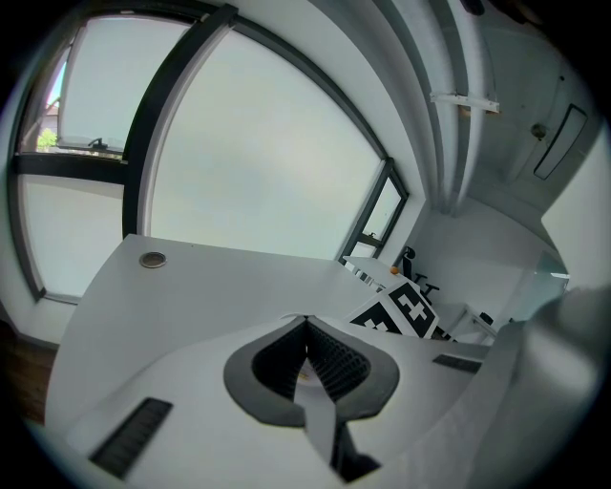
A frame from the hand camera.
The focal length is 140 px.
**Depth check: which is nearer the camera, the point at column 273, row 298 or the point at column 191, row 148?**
the point at column 273, row 298

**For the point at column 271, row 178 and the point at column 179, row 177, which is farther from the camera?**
the point at column 271, row 178

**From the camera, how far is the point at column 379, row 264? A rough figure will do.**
50 in

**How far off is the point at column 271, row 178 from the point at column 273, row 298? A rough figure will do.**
26 in

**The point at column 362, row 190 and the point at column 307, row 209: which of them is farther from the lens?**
the point at column 362, row 190

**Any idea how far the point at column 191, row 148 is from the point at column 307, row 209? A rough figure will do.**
30 in

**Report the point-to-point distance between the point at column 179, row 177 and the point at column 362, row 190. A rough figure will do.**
52 in

